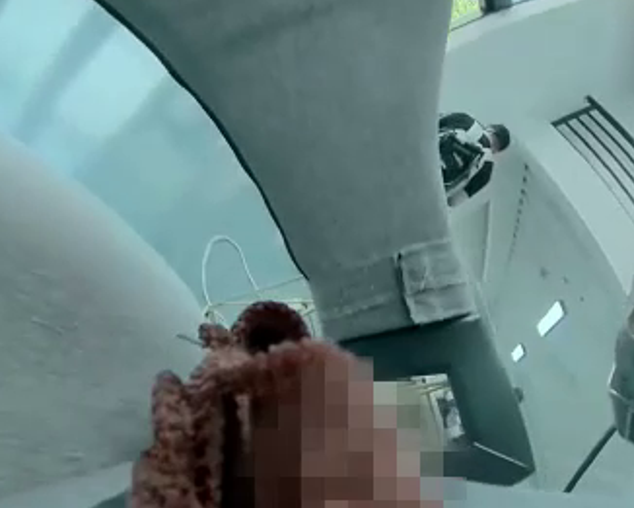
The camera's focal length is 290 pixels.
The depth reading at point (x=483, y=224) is 452 centimetres.
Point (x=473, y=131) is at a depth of 165 centimetres.
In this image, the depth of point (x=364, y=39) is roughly 19 centimetres.
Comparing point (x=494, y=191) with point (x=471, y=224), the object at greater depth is point (x=471, y=224).
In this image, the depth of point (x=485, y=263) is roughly 544 centimetres.
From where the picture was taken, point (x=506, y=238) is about 478 centimetres away.
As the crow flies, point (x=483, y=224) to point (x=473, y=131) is 332 centimetres.
